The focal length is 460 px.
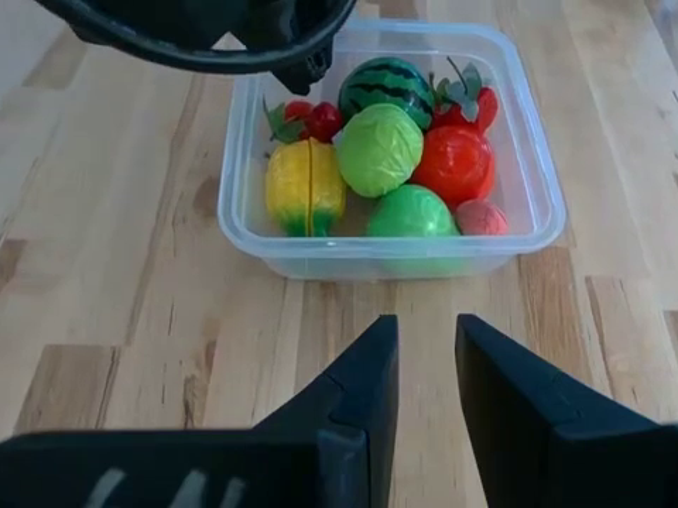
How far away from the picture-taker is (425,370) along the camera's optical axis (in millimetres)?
254

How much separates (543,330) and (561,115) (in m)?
0.19

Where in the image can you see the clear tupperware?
[389,254]

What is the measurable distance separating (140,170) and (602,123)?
35.1cm

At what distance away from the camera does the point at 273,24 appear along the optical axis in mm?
160

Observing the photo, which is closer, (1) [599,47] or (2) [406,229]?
(2) [406,229]

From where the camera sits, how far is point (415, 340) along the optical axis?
0.860ft

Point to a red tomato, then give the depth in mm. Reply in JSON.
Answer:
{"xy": [459, 161], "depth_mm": 266}

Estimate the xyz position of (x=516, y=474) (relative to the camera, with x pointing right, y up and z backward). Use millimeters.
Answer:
(27, -33, -66)

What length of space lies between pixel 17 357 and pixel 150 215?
0.341 ft

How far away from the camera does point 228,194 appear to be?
231mm

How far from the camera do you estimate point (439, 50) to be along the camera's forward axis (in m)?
0.31

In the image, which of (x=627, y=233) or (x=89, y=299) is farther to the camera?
(x=627, y=233)

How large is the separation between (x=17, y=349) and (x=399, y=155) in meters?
0.23

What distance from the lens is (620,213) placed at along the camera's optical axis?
0.31 metres

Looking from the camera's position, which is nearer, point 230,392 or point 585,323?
point 230,392

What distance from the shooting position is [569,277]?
0.930ft

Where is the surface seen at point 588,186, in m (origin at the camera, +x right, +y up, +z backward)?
(0.183, 0.049, -0.321)

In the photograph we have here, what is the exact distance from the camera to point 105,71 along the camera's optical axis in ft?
1.21
